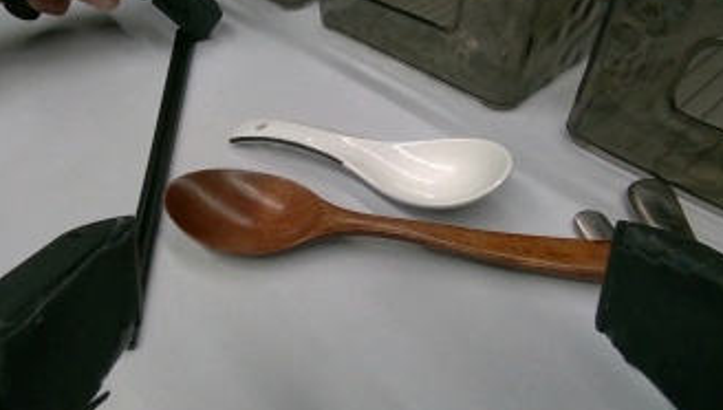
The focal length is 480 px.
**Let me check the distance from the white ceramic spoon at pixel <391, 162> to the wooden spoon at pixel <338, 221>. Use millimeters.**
Approx. 39 mm.

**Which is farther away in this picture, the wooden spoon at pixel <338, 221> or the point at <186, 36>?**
The point at <186, 36>.

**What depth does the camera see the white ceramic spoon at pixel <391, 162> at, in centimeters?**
Approx. 20.6 cm.

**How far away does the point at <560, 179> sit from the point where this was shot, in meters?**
Approx. 0.212 m.

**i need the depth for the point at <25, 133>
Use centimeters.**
Approx. 25.4 cm.

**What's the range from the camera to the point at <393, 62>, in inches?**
Approx. 11.0 in.

